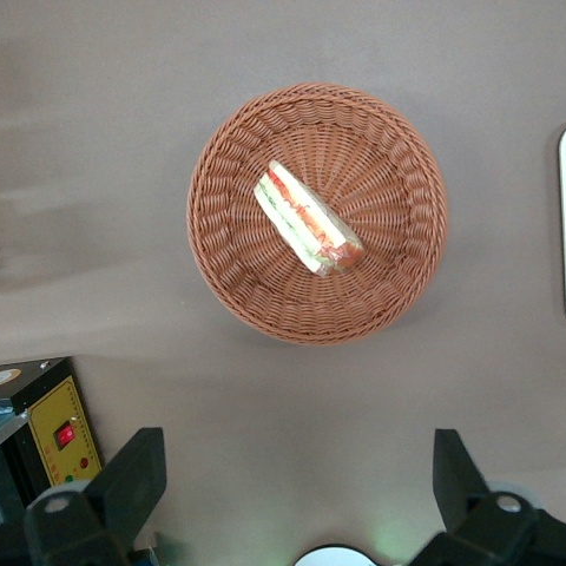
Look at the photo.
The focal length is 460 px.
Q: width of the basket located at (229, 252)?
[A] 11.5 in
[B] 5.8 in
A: A
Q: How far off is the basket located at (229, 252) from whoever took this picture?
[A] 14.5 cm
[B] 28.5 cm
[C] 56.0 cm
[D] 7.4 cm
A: C
